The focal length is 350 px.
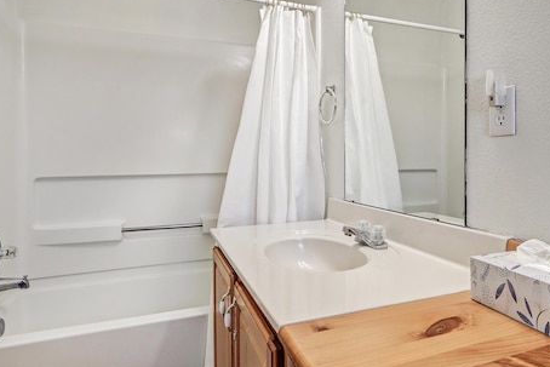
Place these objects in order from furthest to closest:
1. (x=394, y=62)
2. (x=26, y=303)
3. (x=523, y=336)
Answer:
(x=26, y=303)
(x=394, y=62)
(x=523, y=336)

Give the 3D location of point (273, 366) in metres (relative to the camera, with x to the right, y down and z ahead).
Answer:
(0.00, 0.33, 0.66)

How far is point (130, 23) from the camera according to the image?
215 cm

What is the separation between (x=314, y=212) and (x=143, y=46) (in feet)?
4.77

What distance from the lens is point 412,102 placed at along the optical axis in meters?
1.12

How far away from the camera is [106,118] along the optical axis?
2.15 metres

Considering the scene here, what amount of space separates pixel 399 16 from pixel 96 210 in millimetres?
1923

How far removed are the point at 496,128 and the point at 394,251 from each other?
18.5 inches

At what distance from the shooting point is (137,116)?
7.21ft

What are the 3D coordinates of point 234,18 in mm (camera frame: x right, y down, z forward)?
(-257, -1091, 2298)

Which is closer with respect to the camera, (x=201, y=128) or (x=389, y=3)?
(x=389, y=3)

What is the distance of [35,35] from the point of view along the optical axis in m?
2.03

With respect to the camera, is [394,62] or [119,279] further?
[119,279]

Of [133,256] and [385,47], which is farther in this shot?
[133,256]

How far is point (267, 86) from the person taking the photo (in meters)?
1.62

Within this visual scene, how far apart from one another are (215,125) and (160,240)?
0.79 meters

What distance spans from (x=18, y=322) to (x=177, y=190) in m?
0.98

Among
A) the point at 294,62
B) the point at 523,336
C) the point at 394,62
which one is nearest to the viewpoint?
the point at 523,336

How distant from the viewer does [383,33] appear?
1.25 meters

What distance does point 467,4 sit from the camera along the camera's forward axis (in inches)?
33.1

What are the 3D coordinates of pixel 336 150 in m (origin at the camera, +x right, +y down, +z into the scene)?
(0.30, -0.16, 1.62)

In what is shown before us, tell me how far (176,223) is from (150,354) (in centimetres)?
88

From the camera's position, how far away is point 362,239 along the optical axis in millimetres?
1143
